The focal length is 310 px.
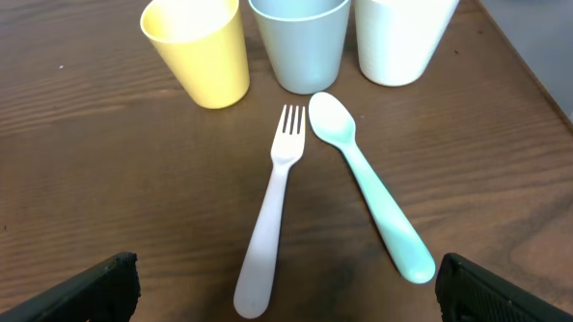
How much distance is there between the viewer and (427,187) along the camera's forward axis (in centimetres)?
22.1

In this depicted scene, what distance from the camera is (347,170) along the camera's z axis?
0.236 metres

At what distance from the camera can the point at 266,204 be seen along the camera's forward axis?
22.6cm

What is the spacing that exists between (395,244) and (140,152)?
0.217 meters

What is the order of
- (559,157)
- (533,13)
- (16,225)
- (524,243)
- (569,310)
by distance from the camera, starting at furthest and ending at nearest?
(533,13) → (16,225) → (559,157) → (524,243) → (569,310)

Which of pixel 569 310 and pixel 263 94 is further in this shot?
pixel 263 94

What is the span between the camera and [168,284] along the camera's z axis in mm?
207

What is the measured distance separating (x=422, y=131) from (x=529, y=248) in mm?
103

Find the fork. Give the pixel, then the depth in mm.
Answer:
(271, 227), 216 mm

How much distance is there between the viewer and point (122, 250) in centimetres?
22.4

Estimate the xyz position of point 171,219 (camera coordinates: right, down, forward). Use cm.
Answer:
(-8.6, 4.4, 23.3)

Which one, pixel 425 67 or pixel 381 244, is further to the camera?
pixel 425 67

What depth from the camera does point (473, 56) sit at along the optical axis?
28.3 cm

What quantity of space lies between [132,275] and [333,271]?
134 mm

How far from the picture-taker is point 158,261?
0.217m

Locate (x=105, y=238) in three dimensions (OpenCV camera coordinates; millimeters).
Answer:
(-135, 58, 231)

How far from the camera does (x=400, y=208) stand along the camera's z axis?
21.5 cm

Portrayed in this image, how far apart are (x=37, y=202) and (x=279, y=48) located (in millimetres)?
236
